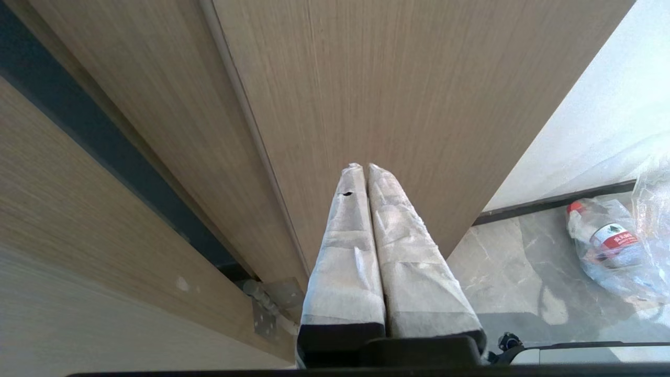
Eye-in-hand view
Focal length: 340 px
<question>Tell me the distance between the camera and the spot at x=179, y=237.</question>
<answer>Approx. 28.0 centimeters.</answer>
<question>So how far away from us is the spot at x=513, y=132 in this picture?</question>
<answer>Approx. 24.3 centimeters.</answer>
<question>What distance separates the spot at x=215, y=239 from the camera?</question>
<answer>Approx. 34.5 centimeters.</answer>
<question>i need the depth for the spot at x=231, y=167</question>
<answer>Approx. 24.8 centimeters.</answer>
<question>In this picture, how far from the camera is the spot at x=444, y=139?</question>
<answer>Approx. 23.0 centimeters.</answer>
